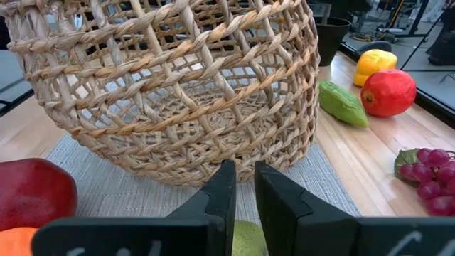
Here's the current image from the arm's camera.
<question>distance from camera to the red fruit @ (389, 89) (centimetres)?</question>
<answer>35 cm</answer>
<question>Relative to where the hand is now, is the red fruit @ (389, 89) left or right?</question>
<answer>Right</answer>
